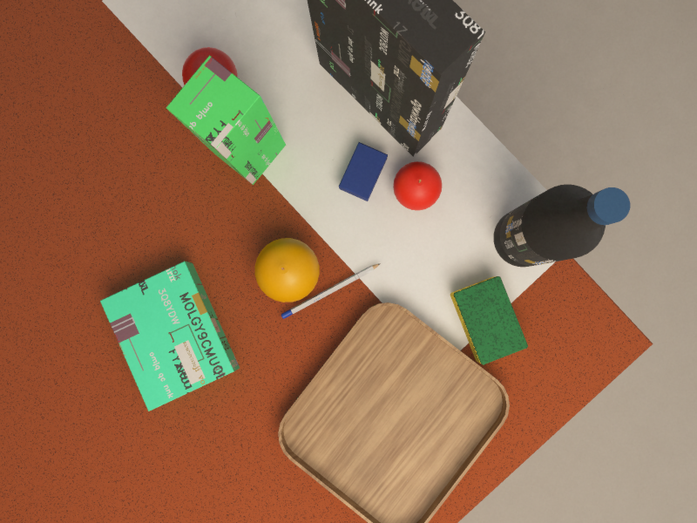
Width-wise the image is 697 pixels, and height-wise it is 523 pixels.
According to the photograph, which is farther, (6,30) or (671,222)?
(671,222)

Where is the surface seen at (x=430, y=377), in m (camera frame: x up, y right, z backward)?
(-0.151, 0.107, -0.818)

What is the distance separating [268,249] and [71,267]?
282mm

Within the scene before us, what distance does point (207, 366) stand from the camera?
0.79 m

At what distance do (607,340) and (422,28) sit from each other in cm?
49.8

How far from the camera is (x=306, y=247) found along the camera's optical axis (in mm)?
783

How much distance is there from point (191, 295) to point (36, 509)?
0.35 meters

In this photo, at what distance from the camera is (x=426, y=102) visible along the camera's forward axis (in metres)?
0.61

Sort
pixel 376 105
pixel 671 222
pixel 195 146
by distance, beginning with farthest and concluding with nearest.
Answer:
pixel 671 222 → pixel 195 146 → pixel 376 105

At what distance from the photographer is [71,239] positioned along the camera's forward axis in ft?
2.77

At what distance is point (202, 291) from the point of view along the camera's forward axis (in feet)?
2.69

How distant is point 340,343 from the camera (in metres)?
0.83

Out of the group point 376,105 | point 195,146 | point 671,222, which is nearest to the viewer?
point 376,105

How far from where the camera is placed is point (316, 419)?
81.9 centimetres

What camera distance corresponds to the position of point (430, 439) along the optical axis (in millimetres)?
813

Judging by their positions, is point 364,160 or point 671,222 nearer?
point 364,160

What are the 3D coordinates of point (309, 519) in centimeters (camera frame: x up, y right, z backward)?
(-33.4, -5.0, -81.7)

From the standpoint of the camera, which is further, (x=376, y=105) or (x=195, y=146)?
(x=195, y=146)

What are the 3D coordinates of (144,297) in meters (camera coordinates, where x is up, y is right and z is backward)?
(-0.046, -0.259, -0.799)

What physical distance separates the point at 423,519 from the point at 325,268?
0.34 metres

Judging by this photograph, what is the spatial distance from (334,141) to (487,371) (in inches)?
14.28

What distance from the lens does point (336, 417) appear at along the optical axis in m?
0.82

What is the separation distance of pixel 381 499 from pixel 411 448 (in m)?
0.08
